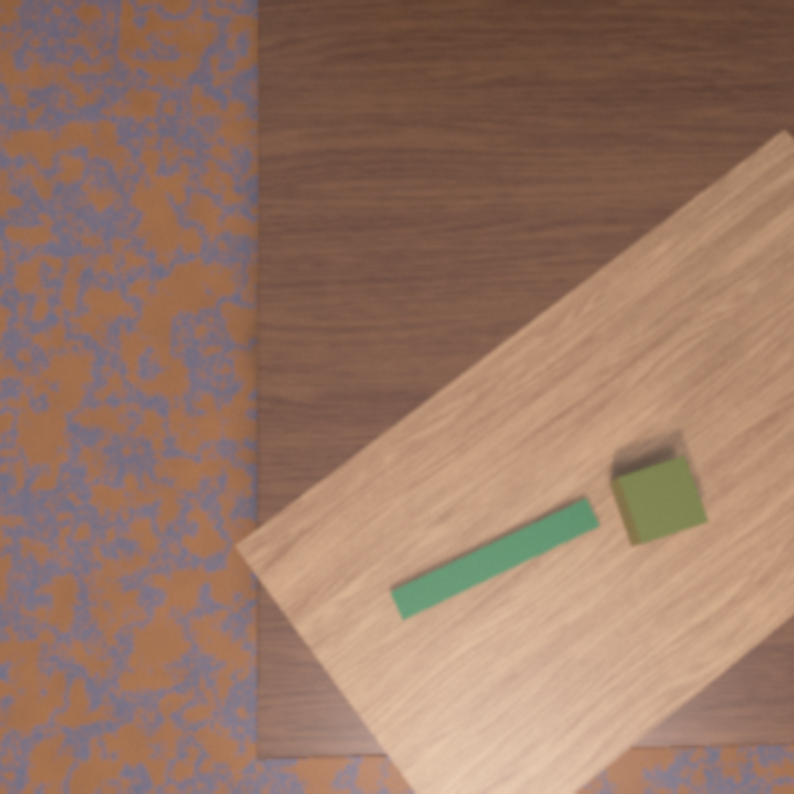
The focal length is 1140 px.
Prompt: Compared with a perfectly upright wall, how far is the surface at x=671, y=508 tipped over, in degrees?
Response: 90

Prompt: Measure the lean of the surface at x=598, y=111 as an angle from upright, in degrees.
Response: 90

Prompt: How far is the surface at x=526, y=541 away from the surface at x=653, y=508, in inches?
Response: 4.5

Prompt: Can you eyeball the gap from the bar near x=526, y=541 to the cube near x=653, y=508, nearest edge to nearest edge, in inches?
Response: 0.8

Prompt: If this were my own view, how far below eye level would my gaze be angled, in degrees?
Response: 80

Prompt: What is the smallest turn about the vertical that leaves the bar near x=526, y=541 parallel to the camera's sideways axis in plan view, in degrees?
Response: 25

